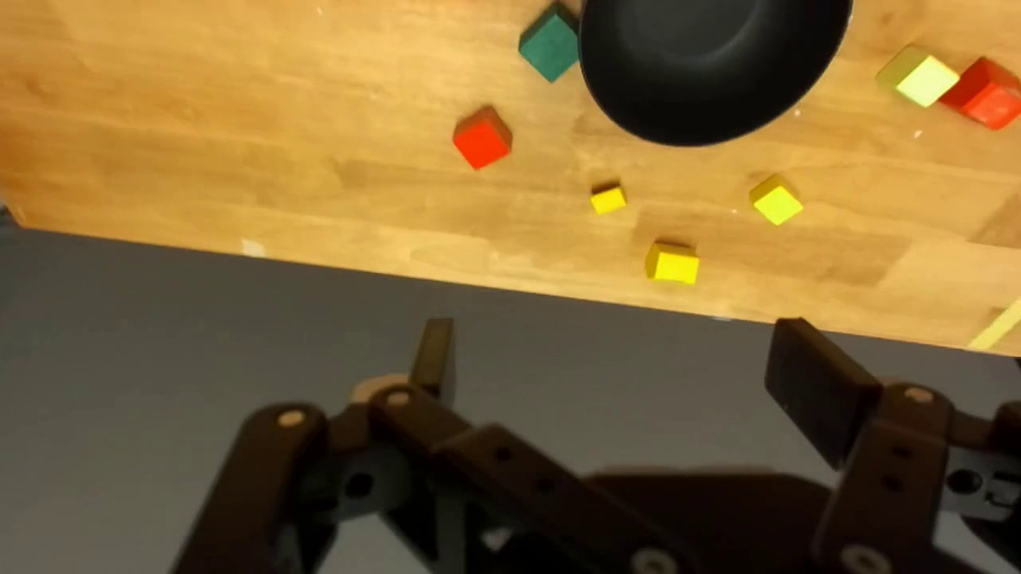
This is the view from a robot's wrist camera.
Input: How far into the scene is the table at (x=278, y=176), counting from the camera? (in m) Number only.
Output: 0.566
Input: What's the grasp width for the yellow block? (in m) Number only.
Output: 0.052
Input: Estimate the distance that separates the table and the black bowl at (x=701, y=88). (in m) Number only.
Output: 0.392
